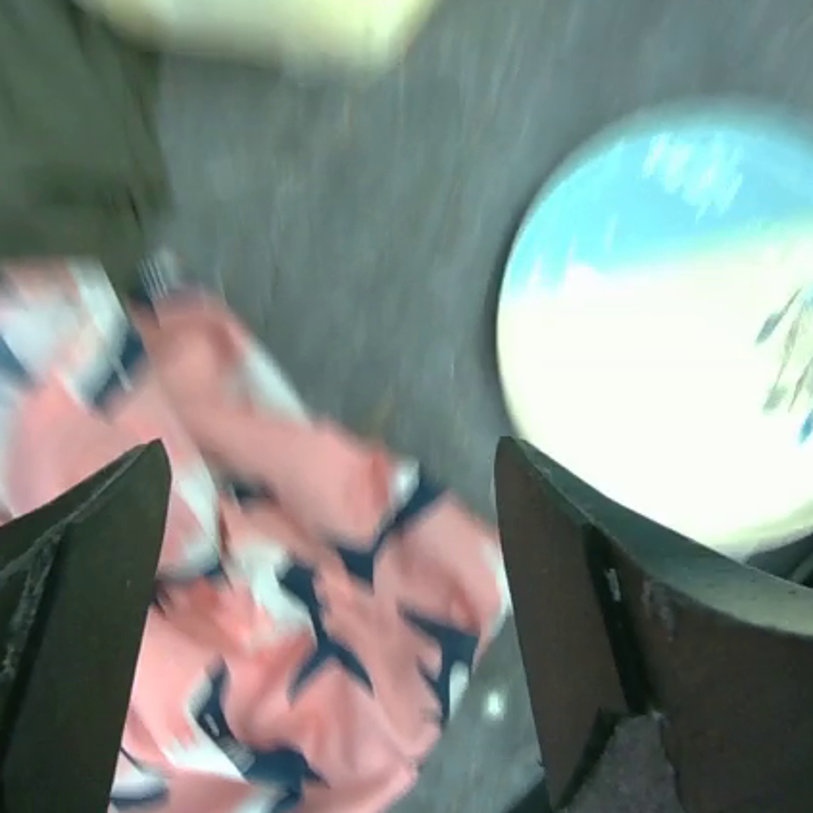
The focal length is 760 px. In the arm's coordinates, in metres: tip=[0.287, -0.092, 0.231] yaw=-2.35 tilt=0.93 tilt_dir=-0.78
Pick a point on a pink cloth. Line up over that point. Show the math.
Pink cloth: pixel (289, 573)
Where the gripper would land: (339, 424)
Gap right in the image ≈ -0.023 m
Gap up in the image ≈ -0.065 m
Image right, in the arm's axes = (cos(yaw), sin(yaw)) = (cos(-2.35), sin(-2.35)) = (-0.703, -0.711)
Image up, in the arm's axes = (-sin(yaw), cos(yaw)) = (0.711, -0.703)
Move = gap right * image right + gap up * image up = -0.023 * (-0.703, -0.711) + (-0.065) * (0.711, -0.703) = (-0.030, 0.062) m
Target = tip + move = (0.287, -0.092) + (-0.030, 0.062) = (0.257, -0.030) m
Distance to move = sqrt((-0.030)^2 + 0.062^2) = 0.069 m
Lined up before the move (within 0.02 m)? 0.069 >= 0.02, so no
